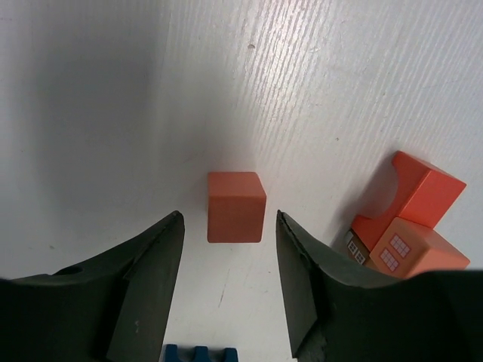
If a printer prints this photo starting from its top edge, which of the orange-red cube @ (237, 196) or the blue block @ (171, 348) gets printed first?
The orange-red cube
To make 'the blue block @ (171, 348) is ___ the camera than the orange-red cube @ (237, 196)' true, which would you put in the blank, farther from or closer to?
Farther from
